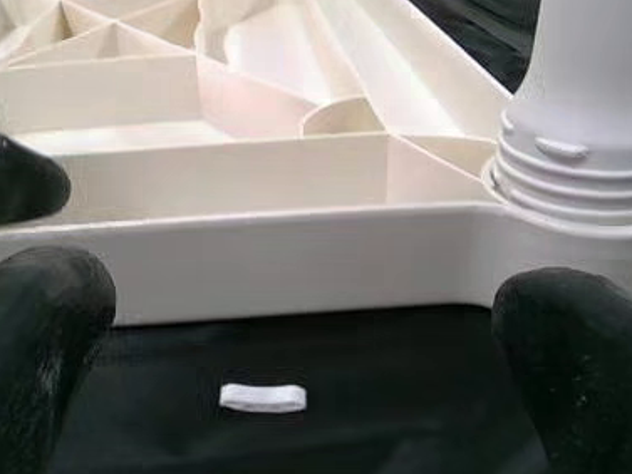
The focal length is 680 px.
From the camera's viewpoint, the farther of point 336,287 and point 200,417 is point 336,287.
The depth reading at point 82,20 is 0.432 meters.
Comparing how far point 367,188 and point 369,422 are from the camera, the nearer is point 369,422.
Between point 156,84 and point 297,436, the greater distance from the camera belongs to point 156,84.
